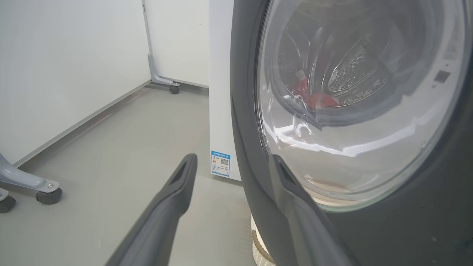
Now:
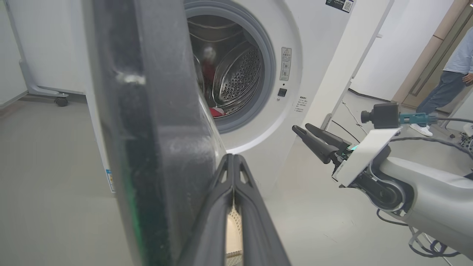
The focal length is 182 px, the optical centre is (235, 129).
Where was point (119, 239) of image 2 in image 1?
[215, 221]
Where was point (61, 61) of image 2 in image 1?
[177, 55]
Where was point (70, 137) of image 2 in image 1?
[179, 120]
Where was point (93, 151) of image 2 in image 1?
[196, 133]
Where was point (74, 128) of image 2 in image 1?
[182, 112]
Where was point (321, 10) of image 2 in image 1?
out of view
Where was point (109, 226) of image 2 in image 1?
[206, 205]
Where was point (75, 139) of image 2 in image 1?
[183, 122]
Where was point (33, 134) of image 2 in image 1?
[153, 114]
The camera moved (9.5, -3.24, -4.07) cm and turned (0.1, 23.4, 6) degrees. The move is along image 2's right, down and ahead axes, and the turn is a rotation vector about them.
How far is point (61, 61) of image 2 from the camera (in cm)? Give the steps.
Same point in image 1: (177, 55)
Lens distortion: too large to triangulate
Depth ≈ 84.7 cm
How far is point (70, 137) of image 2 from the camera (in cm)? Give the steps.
Same point in image 1: (179, 120)
Lens distortion: too large to triangulate
Depth ≈ 77.3 cm
